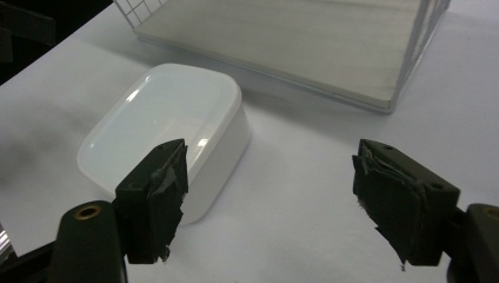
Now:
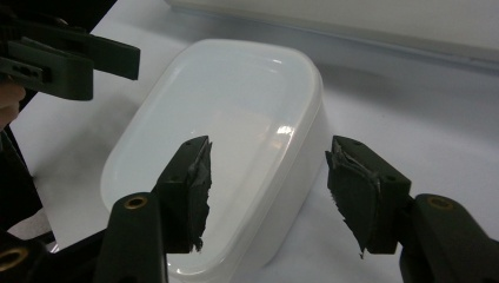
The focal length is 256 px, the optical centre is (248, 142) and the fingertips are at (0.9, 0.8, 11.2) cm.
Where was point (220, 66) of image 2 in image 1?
[175, 81]
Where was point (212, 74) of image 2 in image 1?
[169, 86]
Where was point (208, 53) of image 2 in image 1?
[167, 73]
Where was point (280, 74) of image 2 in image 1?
[215, 89]
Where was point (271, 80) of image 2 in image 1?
[209, 92]
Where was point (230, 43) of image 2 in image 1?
[183, 66]
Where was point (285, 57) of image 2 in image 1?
[218, 79]
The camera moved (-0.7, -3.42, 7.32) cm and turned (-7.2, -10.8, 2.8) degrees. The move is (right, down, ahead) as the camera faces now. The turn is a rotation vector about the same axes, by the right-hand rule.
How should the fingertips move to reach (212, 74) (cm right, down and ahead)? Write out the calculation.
Same point in image 1: (169, 86)
Lens distortion: small
With the camera's turn undone = (169, 86) rotated by (7.2, 10.8, -2.8) degrees = (214, 57)
Disparity in y = 57 − 74 = -17 px
Pixels from centre = 57 − 142 = -85 px
Depth = (focal length × move down − pixels from centre × move ahead) ÷ disparity = (256 × (-3.42) − (-85) × 7.32) ÷ (-17) = (-875.52 − (-622.2)) ÷ (-17) = -253.32 ÷ (-17) = 14.9 cm
Right of the camera = (x − centre x) × depth ÷ focal length = (212 − 248) × 14.9 ÷ 256 = -2.1 cm
Down from the camera = (y − centre y) × depth ÷ focal length = (74 − 142) × 14.9 ÷ 256 = -4.0 cm
From the fingertips = (right, down, depth) − fingertips = (-2.1, -4.0, 14.9) − (0.9, 0.8, 11.2) = (-3.0, -4.8, 3.7) cm
Between the fingers? no
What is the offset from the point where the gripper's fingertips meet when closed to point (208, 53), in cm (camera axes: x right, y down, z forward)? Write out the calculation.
Same point in image 1: (167, 73)
Lens distortion: small
With the camera's turn undone = (167, 73) rotated by (7.2, 10.8, -2.8) degrees = (211, 44)
Disparity in y = 44 − 53 = -9 px, too small to triangulate
Estimated depth ≈ 16.1 cm
Right of the camera = (x − centre x) × depth ÷ focal length = (208 − 248) × 16.1 ÷ 256 = -2.5 cm
Down from the camera = (y − centre y) × depth ÷ focal length = (53 − 142) × 16.1 ÷ 256 = -5.6 cm
From the fingertips = (right, down, depth) − fingertips = (-2.5, -5.6, 16.1) − (0.9, 0.8, 11.2) = (-3.4, -6.4, 4.9) cm
Between the fingers? no
